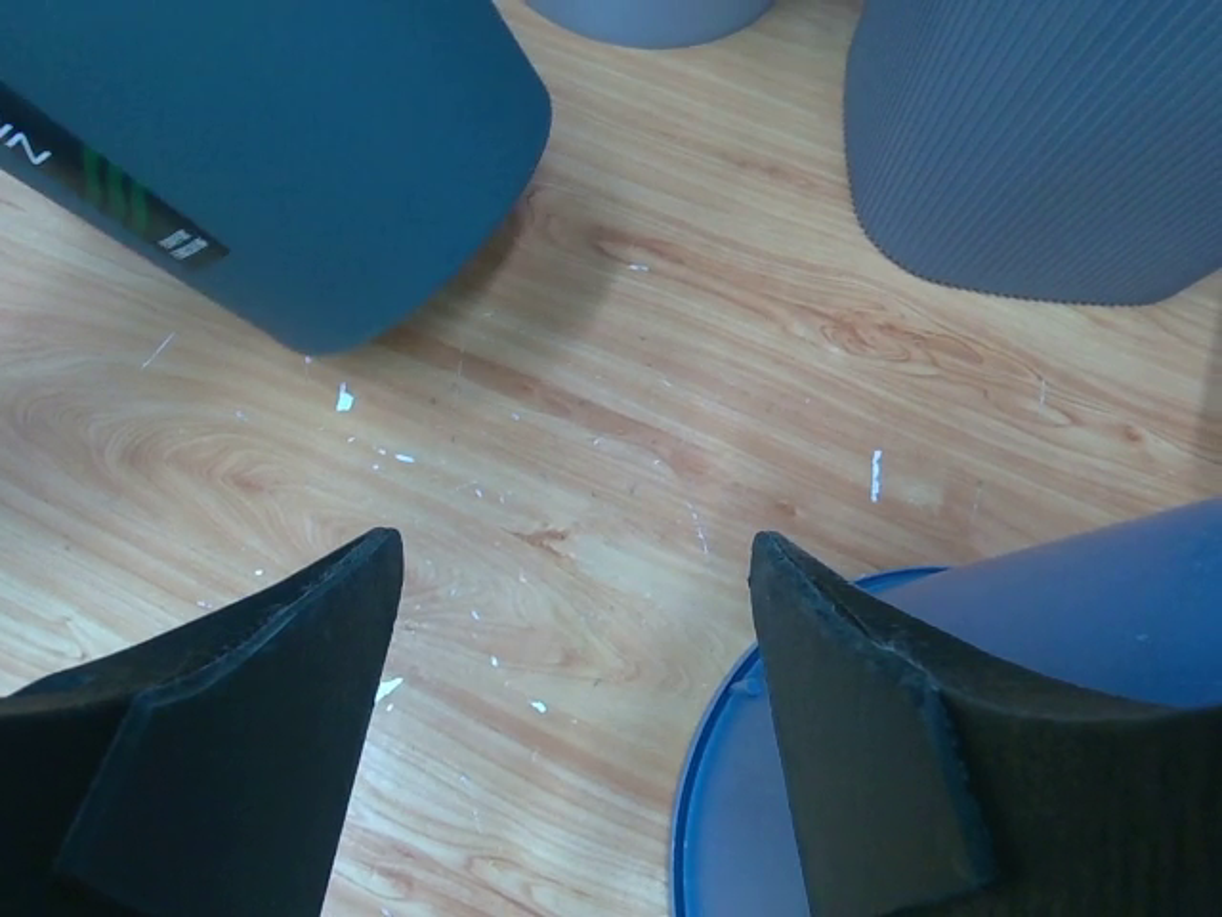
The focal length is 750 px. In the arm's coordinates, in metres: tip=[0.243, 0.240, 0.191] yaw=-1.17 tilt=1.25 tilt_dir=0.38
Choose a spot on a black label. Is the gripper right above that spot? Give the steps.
Black label: pixel (31, 138)
Spot straight below the gripper: (569, 655)
Gap right in the image: about -0.142 m
Gap up in the image: about 0.110 m
Image right, in the arm's axes = (cos(yaw), sin(yaw)) = (cos(-1.17), sin(-1.17)) = (0.390, -0.921)
Image up, in the arm's axes = (-sin(yaw), cos(yaw)) = (0.921, 0.390)
Move = gap right * image right + gap up * image up = -0.142 * (0.390, -0.921) + 0.110 * (0.921, 0.390) = (0.046, 0.174) m
New position = tip + move = (0.243, 0.240) + (0.046, 0.174) = (0.289, 0.414) m
Distance to move = sqrt(0.046^2 + 0.174^2) = 0.180 m
Lined up (within 0.02 m)? 0.180 >= 0.02, so no
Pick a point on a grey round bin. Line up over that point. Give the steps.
Grey round bin: pixel (1033, 144)
Spot straight below the gripper: (569, 655)
Gap right in the image: about 0.180 m
Gap up in the image: about 0.184 m
Image right, in the arm's axes = (cos(yaw), sin(yaw)) = (cos(-1.17), sin(-1.17)) = (0.390, -0.921)
Image up, in the arm's axes = (-sin(yaw), cos(yaw)) = (0.921, 0.390)
Move = gap right * image right + gap up * image up = 0.180 * (0.390, -0.921) + 0.184 * (0.921, 0.390) = (0.240, -0.094) m
New position = tip + move = (0.243, 0.240) + (0.240, -0.094) = (0.483, 0.146) m
Distance to move = sqrt(0.240^2 + (-0.094)^2) = 0.258 m
Lined up already (within 0.02 m)? 0.258 >= 0.02, so no
